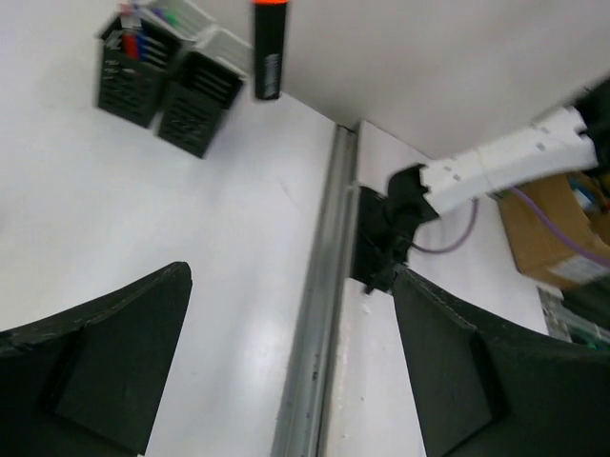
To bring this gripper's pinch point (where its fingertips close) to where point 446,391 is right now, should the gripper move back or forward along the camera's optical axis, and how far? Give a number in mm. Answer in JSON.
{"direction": "back", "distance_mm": 57}

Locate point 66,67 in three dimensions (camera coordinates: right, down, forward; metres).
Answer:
(-0.334, -0.231, 0.518)

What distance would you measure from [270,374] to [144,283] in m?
0.368

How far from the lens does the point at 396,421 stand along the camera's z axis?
50.1cm

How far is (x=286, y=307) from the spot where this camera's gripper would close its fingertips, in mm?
369

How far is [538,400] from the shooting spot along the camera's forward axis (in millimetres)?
56

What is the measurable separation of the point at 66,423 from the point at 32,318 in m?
0.364

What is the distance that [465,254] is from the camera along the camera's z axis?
30.17 inches

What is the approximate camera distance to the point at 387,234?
1.974ft

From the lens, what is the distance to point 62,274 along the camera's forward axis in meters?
0.393

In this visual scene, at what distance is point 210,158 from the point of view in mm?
564

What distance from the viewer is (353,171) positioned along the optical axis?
726mm

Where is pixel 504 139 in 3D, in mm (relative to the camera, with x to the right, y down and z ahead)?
(251, -116, 467)

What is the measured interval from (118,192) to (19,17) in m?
0.305

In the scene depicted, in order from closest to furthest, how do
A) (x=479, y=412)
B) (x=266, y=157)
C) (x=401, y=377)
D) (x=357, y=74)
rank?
(x=479, y=412), (x=401, y=377), (x=266, y=157), (x=357, y=74)

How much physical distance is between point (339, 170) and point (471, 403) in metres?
0.648

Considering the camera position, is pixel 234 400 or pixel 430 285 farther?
pixel 234 400

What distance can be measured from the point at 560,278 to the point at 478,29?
1.845 ft

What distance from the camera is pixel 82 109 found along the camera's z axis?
499 millimetres

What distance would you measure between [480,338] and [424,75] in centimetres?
73.6

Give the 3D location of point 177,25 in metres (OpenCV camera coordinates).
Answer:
(-0.197, -0.320, 0.573)

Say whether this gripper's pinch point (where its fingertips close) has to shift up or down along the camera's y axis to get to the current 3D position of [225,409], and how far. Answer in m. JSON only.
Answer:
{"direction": "down", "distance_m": 0.179}

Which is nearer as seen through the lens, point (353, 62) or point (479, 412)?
point (479, 412)

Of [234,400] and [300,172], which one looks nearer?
[234,400]

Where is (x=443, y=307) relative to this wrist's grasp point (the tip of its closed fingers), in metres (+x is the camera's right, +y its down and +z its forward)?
(0.043, 0.003, -0.051)

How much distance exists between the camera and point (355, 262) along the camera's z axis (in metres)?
0.598

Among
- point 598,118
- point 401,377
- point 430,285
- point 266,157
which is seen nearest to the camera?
point 430,285
